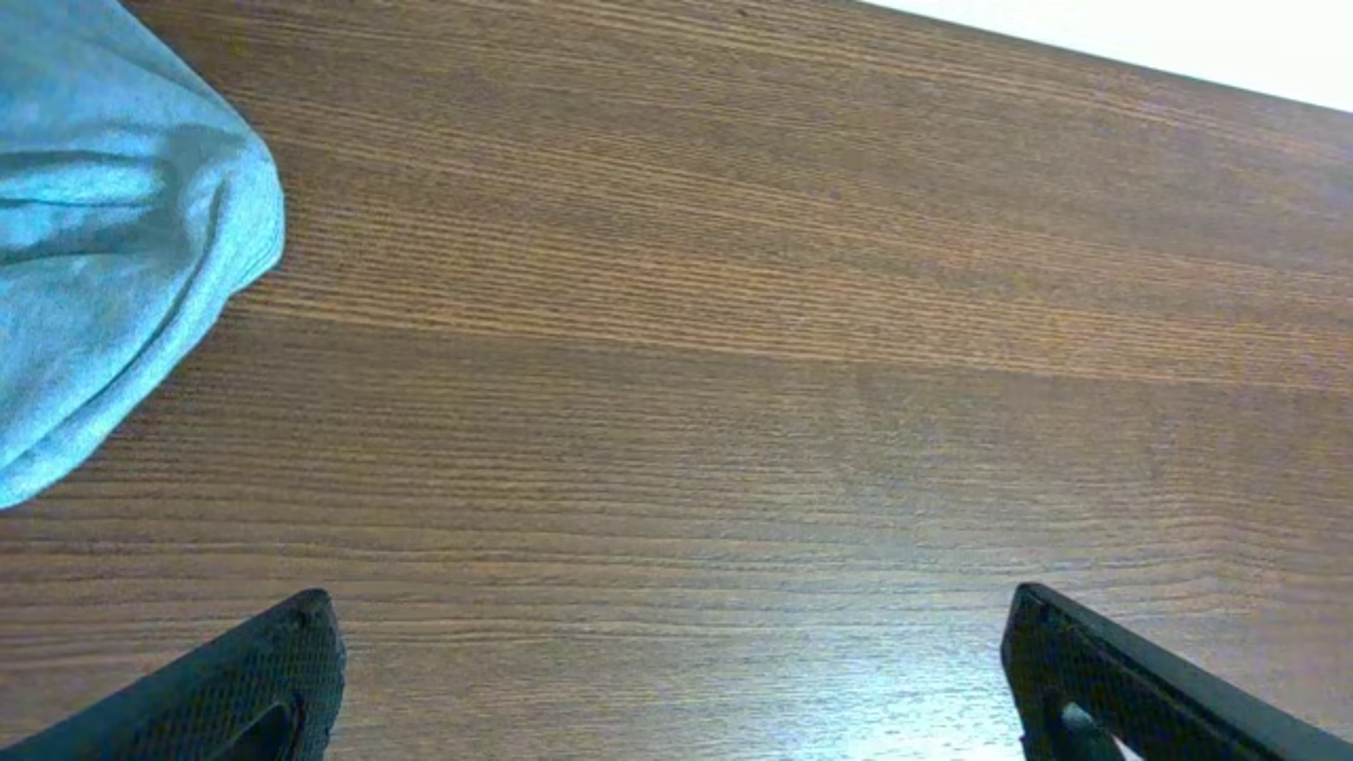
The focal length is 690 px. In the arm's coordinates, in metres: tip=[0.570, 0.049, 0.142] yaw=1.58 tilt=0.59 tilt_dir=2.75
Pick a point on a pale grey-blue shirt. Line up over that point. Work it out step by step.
Pale grey-blue shirt: at (96, 233)
Where the gripper would land: (566, 511)
Error right in the image ≈ -0.139 m
Error up in the image ≈ 0.083 m
Image right, in the arm's axes = (cos(yaw), sin(yaw)) = (cos(1.58), sin(1.58)) = (-0.009, 1.000)
Image up, in the arm's axes = (-sin(yaw), cos(yaw)) = (-1.000, -0.009)
Move = error right · image right + error up · image up = -0.139 · (-0.009, 1.000) + 0.083 · (-1.000, -0.009) = (-0.082, -0.140) m
New position = tip + move = (0.570, 0.049) + (-0.082, -0.140) = (0.488, -0.091) m
Distance to move = √((-0.082)² + (-0.140)²) = 0.162 m
Lined up to begin with (within 0.02 m)? 0.162 ≥ 0.02, so no
